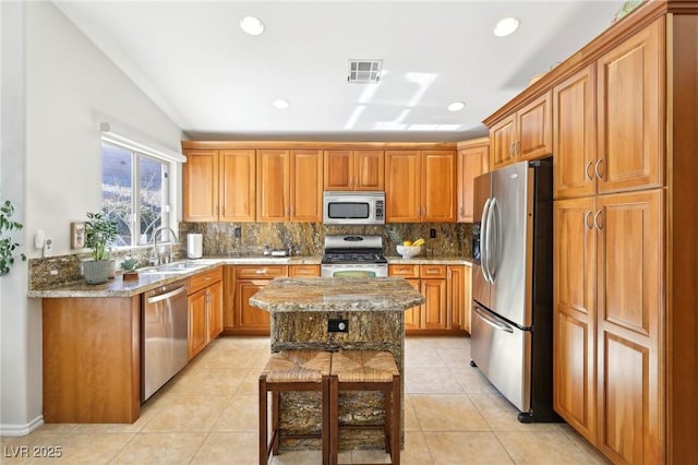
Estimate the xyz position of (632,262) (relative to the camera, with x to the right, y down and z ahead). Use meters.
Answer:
(1.37, 0.15, 1.71)

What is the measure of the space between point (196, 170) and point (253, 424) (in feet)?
10.4

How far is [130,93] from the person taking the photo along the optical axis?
3289 mm

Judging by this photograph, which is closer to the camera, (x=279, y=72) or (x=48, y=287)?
(x=48, y=287)

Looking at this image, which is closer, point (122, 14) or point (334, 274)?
point (122, 14)

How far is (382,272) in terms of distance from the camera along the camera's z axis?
411cm

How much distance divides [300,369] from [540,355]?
1.72 meters

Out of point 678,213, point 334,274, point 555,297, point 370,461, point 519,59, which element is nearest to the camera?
point 678,213

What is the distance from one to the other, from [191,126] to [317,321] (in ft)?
11.6

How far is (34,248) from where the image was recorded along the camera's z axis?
2279 millimetres

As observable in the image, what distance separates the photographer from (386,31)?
110 inches

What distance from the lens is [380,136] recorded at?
15.3ft

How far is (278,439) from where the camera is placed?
2.04 m

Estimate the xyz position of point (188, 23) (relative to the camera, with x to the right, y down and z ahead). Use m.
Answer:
(-1.24, -1.61, 2.72)

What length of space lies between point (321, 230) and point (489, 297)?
2498 millimetres

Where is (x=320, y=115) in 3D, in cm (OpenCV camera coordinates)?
(-34, -138, 414)

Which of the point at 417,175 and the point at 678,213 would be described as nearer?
the point at 678,213

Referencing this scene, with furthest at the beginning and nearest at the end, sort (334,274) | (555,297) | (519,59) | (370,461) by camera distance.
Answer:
(334,274) → (519,59) → (555,297) → (370,461)

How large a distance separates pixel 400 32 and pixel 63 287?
3.08 meters

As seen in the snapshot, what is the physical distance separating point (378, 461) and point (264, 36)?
312 cm

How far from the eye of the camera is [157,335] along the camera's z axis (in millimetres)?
2656

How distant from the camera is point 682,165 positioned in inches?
60.1

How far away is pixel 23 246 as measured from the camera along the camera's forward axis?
2.21 m
